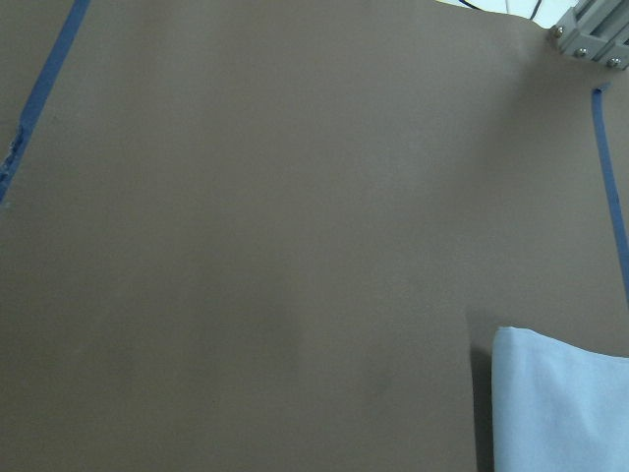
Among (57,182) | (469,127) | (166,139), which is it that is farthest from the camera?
(469,127)

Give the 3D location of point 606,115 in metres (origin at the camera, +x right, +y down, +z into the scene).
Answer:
(0.242, -0.102, 0.378)

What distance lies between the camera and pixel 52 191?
0.255 metres

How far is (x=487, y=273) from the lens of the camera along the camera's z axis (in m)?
0.294

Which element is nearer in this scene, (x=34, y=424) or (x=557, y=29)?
(x=34, y=424)

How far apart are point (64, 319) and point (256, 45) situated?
0.220 meters

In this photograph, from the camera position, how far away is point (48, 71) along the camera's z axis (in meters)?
0.284

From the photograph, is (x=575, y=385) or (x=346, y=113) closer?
(x=575, y=385)

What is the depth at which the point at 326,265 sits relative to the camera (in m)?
0.273

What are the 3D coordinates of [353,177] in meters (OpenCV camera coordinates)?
(0.025, -0.040, 0.301)

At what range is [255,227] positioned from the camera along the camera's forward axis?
272 millimetres

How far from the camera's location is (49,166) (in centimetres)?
26.0

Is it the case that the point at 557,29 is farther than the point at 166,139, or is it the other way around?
the point at 557,29

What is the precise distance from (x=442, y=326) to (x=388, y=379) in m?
0.048

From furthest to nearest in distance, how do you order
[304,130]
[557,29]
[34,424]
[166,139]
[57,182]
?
[557,29] → [304,130] → [166,139] → [57,182] → [34,424]

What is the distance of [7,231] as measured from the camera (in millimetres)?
241

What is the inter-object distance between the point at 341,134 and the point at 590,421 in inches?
9.19

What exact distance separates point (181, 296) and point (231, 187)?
0.074 m

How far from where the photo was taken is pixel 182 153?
0.281m

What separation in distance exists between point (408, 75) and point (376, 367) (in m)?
0.220

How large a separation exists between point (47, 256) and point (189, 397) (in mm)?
106

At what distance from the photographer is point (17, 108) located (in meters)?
0.269

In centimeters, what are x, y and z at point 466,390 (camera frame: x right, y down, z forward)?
(8.6, 8.7, 26.0)
